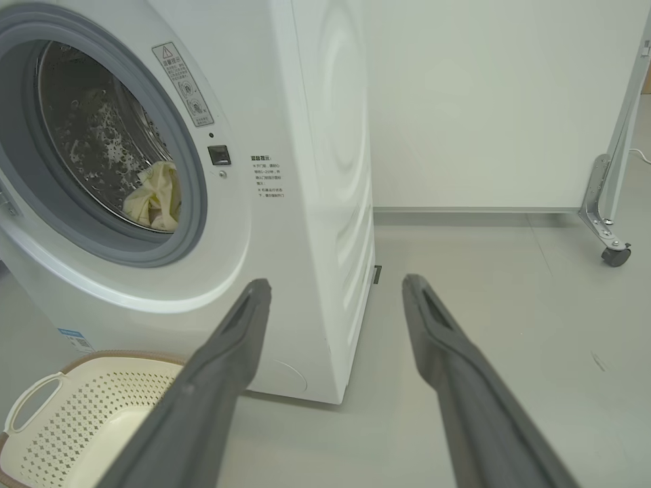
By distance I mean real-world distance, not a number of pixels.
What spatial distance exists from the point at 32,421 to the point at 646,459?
0.93 m

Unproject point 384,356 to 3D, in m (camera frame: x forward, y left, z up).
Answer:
(0.673, -0.118, -0.228)

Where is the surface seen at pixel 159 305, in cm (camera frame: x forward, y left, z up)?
(54.4, 26.6, -9.8)

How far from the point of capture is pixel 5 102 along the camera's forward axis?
0.42 metres

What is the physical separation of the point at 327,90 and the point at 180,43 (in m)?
0.17

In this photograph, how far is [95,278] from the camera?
1.828 ft

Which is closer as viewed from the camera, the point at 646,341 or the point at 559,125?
the point at 646,341

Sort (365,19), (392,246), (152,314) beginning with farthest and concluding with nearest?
(392,246)
(365,19)
(152,314)

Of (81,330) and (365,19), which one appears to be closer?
(81,330)

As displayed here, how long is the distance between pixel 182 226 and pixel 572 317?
775mm

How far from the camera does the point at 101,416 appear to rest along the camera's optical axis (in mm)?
621

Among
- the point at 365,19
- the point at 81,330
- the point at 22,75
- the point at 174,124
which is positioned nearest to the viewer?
the point at 174,124

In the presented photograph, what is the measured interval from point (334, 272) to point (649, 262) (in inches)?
33.60

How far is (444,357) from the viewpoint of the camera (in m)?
0.08

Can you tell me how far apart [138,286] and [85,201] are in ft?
0.53

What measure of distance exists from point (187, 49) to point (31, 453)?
2.066 feet

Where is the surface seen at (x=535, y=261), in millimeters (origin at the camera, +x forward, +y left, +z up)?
(855, -550, -45)

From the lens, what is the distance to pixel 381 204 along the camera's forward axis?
101.0cm

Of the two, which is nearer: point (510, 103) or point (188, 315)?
point (188, 315)

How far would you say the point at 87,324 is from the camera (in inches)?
24.57

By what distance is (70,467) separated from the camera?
56.2 centimetres

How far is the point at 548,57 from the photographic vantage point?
73.7 cm

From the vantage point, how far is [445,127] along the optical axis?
2.823 ft
